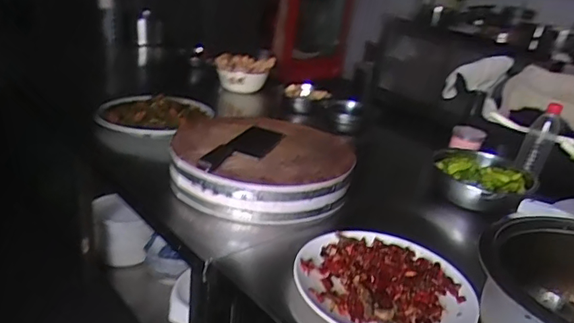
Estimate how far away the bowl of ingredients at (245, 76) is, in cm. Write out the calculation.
Edge pixels: (214, 60), (274, 65)
Actual size ~ 22.1 cm
Apparent size = sqrt((274 - 214)**2 + (65 - 60)**2) = 60 px
Focal length ~ 480 px
Distance = focal length * actual size / apparent size = 480 * 22.1 / 60 = 176.8 cm
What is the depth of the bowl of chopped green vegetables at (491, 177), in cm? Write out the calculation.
Edge pixels: (433, 166), (537, 187)
Actual size ~ 26.5 cm
Apparent size = sqrt((537 - 433)**2 + (187 - 166)**2) = 106 px
Distance = focal length * actual size / apparent size = 480 * 26.5 / 106 = 120.0 cm
